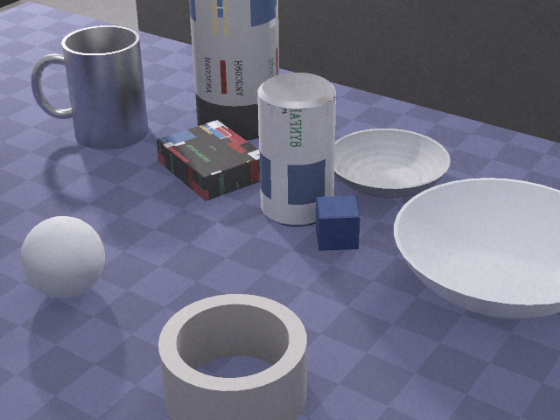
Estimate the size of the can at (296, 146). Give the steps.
Physical size: about 13.3 cm
Edge pixels: (296, 73), (296, 226)
Size in the image = 226 - 73 = 153 px
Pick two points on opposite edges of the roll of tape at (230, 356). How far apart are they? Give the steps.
Physical size: about 9.7 cm
Edge pixels: (159, 356), (306, 356)
Size in the image = 306 - 159 = 147 px
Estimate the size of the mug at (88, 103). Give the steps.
Physical size: about 12.1 cm
Edge pixels: (82, 29), (93, 148)
Size in the image = sqrt((93 - 82)^2 + (148 - 29)^2) = 120 px
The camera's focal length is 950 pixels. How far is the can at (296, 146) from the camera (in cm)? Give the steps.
Distance = focal length * physical size / size in the image = 950 * 13.3 / 153 = 82.6 cm
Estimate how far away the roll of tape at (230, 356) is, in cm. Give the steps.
Distance = focal length * physical size / size in the image = 950 * 9.7 / 147 = 62.7 cm
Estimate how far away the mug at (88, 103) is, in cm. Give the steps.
Distance = focal length * physical size / size in the image = 950 * 12.1 / 120 = 95.8 cm
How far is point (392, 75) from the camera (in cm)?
131.5
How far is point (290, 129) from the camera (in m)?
0.780
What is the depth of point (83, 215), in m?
0.856
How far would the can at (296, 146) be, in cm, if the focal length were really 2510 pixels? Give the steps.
Distance = focal length * physical size / size in the image = 2510 * 13.3 / 153 = 218.2 cm
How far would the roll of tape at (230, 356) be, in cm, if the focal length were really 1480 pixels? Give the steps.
Distance = focal length * physical size / size in the image = 1480 * 9.7 / 147 = 97.7 cm
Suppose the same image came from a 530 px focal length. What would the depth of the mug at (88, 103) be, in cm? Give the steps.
Distance = focal length * physical size / size in the image = 530 * 12.1 / 120 = 53.4 cm
